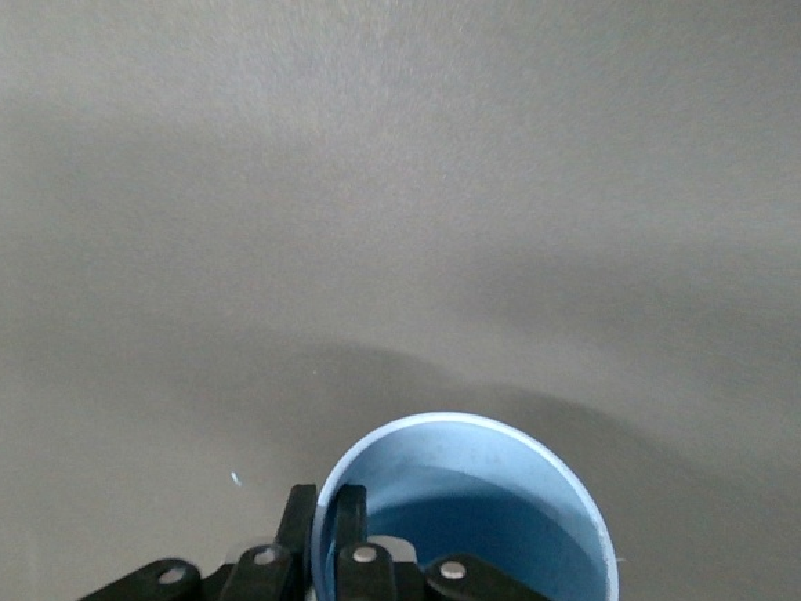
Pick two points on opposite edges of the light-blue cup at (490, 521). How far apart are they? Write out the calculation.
Physical size ≈ 7.8 cm
Edges: (317, 516), (606, 525)
Apparent size = √((606 - 317)² + (525 - 516)²) = 289 px
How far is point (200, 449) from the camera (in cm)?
27.8
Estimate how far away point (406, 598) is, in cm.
11.0
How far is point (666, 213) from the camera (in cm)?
18.6
